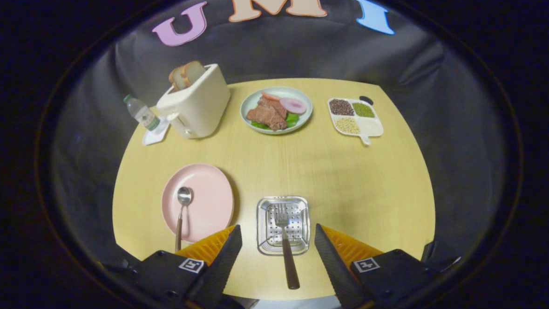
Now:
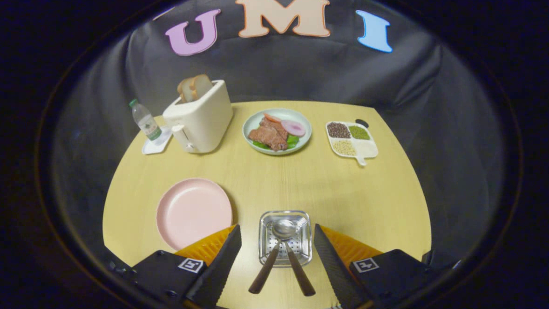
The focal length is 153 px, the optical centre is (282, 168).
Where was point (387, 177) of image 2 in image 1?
[392, 157]
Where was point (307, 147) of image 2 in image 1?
[307, 125]
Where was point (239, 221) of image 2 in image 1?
[241, 204]
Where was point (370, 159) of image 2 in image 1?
[375, 137]
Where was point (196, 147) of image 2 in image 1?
[194, 133]
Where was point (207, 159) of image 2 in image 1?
[206, 143]
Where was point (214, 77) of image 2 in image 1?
[208, 62]
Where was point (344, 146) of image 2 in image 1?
[348, 124]
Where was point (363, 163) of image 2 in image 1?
[368, 142]
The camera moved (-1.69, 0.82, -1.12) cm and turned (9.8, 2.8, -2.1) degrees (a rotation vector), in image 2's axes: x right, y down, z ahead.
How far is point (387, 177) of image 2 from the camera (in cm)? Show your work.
Match in image 1: (392, 157)
Lens distortion: too large to triangulate
Estimated depth ~ 38.0 cm
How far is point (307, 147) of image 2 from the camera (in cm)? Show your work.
Match in image 1: (307, 125)
Lens distortion: too large to triangulate
Estimated depth ~ 44.0 cm
